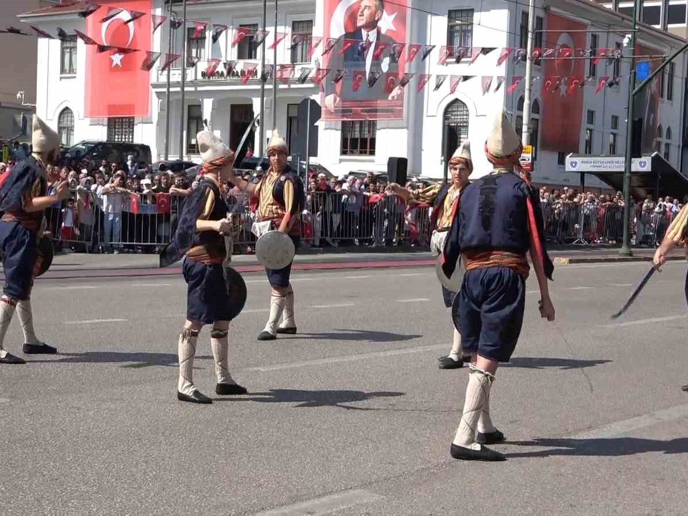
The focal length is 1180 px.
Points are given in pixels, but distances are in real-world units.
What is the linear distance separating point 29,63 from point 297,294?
54992 mm

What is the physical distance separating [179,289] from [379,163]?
35167 millimetres

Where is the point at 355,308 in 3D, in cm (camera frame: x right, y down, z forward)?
(13, 60, 1411)

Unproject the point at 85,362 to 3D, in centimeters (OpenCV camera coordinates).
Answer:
(-203, 82, 915)

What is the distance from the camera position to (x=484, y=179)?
247 inches

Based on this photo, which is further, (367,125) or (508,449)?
(367,125)

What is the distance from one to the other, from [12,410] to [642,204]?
114 ft

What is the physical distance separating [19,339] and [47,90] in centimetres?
4991

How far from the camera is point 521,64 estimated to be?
159ft

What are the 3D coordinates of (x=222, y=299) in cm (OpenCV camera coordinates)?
(-78, 27, 752)

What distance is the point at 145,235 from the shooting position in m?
23.8

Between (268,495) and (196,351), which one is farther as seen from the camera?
(196,351)

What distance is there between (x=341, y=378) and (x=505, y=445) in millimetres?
2383

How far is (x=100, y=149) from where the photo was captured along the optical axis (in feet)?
128

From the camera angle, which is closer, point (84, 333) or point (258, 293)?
point (84, 333)

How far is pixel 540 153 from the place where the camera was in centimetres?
5186

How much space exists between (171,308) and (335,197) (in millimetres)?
13959

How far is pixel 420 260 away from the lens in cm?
2576

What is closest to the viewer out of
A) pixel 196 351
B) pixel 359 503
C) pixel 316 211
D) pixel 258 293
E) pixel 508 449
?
pixel 359 503

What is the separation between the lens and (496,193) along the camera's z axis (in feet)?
20.5

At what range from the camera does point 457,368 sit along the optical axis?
31.7 feet

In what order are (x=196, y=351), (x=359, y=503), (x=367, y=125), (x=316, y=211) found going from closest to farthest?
(x=359, y=503) < (x=196, y=351) < (x=316, y=211) < (x=367, y=125)

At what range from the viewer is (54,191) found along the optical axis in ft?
31.6
